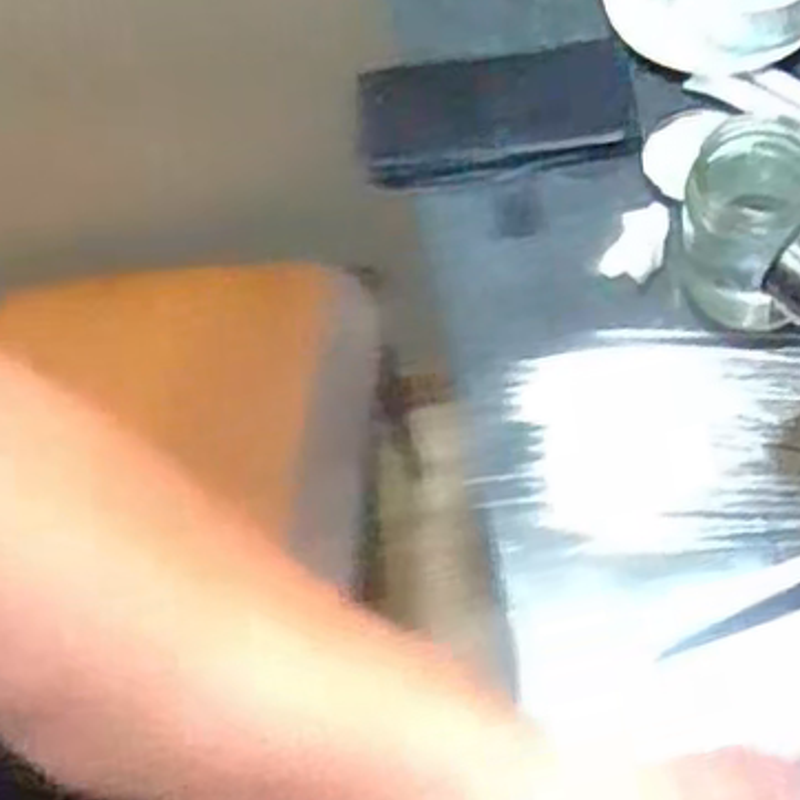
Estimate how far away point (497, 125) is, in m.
0.80
